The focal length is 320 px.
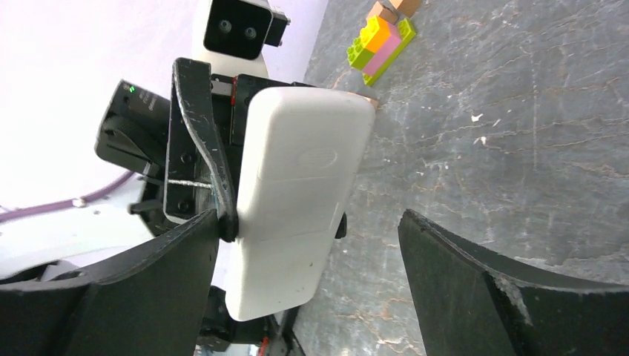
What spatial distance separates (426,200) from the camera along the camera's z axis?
32.2cm

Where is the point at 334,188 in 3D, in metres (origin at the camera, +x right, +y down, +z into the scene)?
(0.010, 0.004, 0.146)

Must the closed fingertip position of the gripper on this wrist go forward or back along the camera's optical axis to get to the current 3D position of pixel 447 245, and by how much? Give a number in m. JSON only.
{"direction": "back", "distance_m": 0.050}

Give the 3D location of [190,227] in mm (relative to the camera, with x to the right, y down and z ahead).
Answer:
(-45, 18, 118)

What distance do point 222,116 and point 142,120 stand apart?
80 millimetres

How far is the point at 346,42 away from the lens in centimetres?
58.0

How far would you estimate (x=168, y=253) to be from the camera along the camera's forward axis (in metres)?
0.10

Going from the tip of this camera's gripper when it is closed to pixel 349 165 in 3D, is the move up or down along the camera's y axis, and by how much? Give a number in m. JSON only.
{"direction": "up", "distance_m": 0.023}

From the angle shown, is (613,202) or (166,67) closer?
(613,202)

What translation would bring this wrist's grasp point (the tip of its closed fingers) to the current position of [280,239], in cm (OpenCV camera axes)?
(-1.4, 1.2, 0.2)

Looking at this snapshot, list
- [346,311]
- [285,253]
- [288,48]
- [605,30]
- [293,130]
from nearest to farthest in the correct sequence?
[293,130] < [285,253] < [605,30] < [346,311] < [288,48]

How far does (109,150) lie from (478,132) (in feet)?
1.06

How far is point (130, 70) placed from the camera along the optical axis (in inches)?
26.32

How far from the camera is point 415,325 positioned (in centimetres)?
29.6

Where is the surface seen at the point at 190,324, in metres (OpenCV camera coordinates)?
(-0.043, 0.051, 0.113)

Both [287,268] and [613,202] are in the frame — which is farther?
[613,202]

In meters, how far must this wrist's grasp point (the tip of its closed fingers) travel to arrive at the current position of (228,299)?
0.07

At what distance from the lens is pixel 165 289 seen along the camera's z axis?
0.09 m

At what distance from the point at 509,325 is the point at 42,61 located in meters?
0.82

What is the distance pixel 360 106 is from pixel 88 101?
2.368 feet

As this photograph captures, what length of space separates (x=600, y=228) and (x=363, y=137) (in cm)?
17.3

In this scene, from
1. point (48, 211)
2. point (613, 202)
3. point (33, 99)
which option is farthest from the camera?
point (33, 99)

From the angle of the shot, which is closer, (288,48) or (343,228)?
(343,228)

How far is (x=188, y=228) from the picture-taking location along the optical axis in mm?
116

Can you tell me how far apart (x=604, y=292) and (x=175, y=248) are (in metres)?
0.10

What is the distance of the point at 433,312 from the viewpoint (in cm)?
10.8

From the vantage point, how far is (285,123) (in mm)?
116
